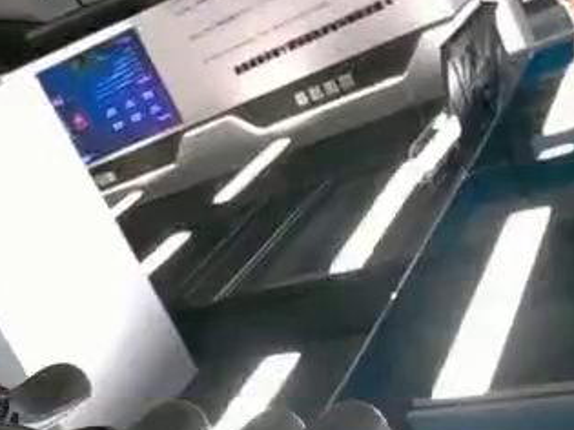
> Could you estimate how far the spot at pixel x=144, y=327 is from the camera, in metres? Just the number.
3.81
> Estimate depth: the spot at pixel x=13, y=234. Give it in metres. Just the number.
3.37
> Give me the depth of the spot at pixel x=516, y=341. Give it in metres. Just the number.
3.08
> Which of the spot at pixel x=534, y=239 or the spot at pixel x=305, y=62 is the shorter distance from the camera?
spot at pixel x=534, y=239
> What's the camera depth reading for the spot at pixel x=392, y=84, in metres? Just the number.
7.13
